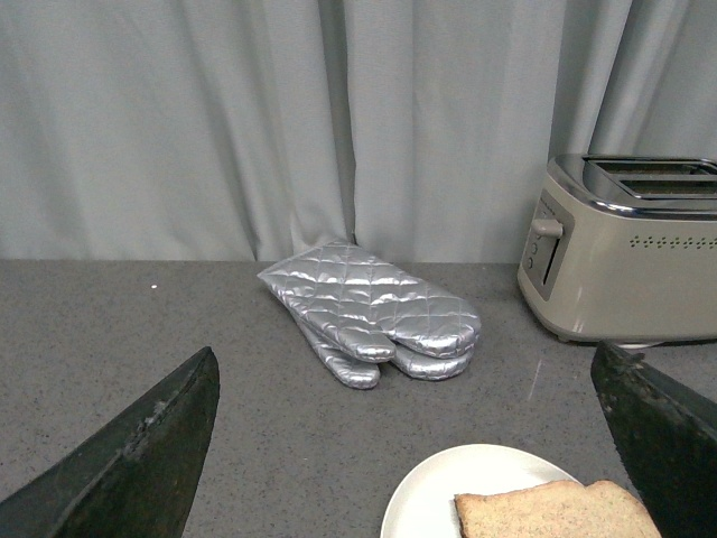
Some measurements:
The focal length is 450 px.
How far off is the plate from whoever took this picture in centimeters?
approx. 36.6 cm

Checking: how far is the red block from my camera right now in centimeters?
not in this picture

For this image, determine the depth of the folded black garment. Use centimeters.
not visible

